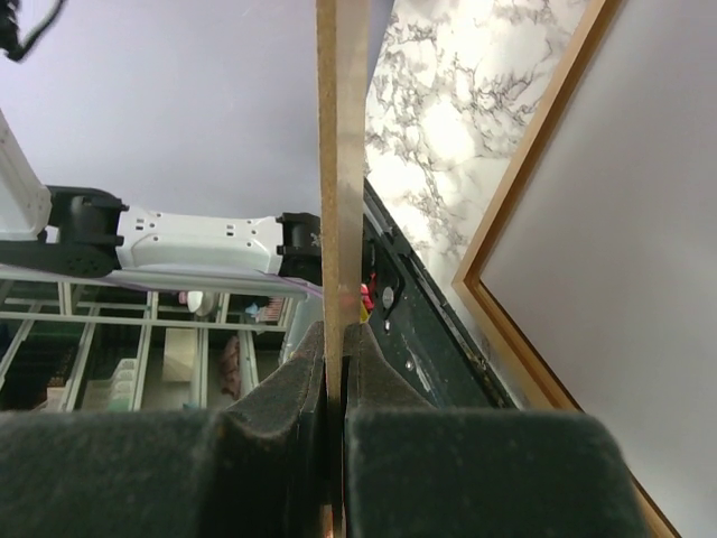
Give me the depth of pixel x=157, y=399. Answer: Approximately 260.1 cm.
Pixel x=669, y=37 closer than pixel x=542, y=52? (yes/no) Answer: Yes
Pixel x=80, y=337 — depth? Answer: About 251.1 cm from the camera.
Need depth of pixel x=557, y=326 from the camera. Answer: Somewhere near 33.4 cm.
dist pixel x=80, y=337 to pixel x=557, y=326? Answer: Roughly 282.8 cm.
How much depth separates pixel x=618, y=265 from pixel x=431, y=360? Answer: 20.6 cm more distance.
